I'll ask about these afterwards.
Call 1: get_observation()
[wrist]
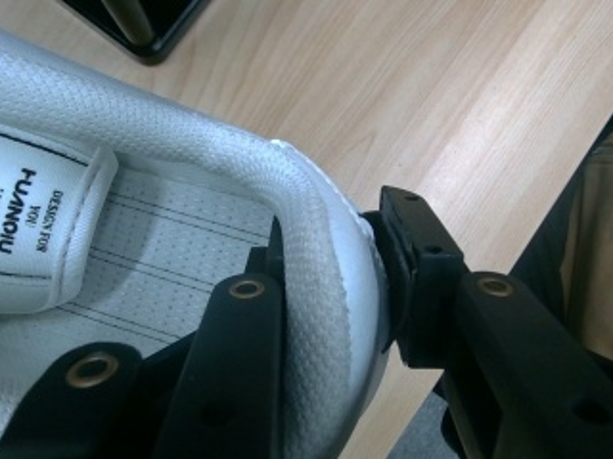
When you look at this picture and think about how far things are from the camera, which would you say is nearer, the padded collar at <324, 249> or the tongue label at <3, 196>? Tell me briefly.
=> The nearer one is the padded collar.
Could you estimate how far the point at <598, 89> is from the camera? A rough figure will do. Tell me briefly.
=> 11 inches.
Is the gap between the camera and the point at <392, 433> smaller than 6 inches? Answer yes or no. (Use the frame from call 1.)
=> no
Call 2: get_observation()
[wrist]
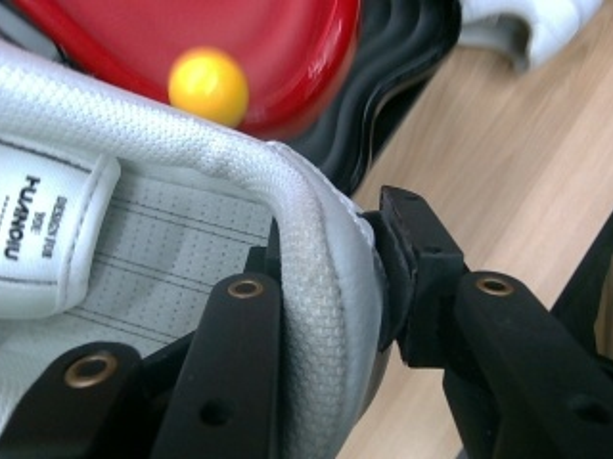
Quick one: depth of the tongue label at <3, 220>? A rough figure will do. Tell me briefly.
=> Roughly 5 inches from the viewpoint.
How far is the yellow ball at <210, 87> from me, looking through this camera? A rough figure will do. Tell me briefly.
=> Depth: 6 inches.
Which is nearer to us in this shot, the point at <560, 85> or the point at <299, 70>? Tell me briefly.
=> The point at <299, 70> is nearer the lens.
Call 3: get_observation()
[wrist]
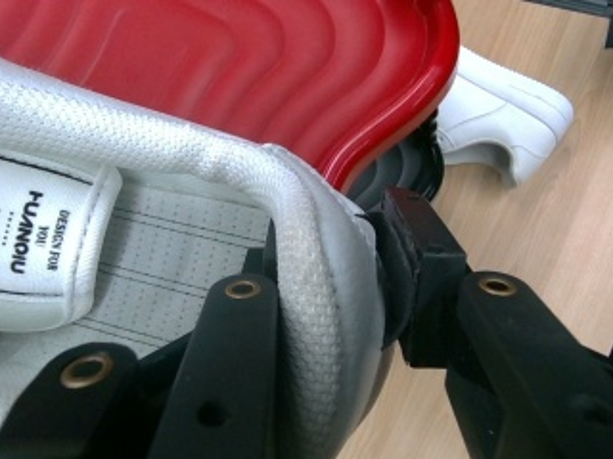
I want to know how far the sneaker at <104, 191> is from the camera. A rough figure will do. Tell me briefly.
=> The depth is 5 inches.
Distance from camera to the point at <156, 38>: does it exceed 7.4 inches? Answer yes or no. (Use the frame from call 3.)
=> yes
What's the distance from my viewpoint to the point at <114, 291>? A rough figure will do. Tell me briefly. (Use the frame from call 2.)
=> I'd say 6 inches.
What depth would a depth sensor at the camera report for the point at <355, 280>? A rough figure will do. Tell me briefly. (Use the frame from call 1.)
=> The point at <355, 280> sits about 3 inches away.
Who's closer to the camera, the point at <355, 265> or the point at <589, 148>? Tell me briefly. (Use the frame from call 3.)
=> Should be the point at <355, 265>.
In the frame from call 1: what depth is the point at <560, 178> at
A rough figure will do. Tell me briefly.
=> That's 11 inches.
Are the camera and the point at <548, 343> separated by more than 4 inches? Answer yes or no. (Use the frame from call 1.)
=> no
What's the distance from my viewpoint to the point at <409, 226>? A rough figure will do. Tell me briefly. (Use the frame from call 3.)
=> It's about 4 inches away.
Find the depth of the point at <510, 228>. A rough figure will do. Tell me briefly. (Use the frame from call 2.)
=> Its depth is about 18 inches.
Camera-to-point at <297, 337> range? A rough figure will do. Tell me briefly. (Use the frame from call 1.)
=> Close to 3 inches.
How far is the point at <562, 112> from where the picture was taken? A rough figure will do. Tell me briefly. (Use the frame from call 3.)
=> It's 17 inches away.
